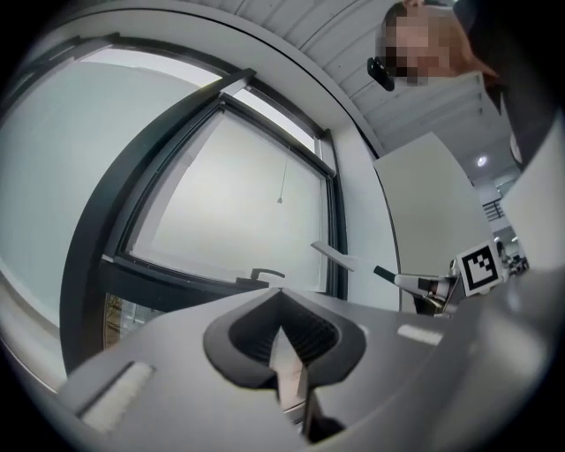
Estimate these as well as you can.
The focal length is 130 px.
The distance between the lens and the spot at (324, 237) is 71.6 cm.
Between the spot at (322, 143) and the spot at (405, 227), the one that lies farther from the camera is the spot at (322, 143).
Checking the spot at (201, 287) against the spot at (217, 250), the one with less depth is the spot at (201, 287).
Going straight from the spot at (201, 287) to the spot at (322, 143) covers 138.9 cm.
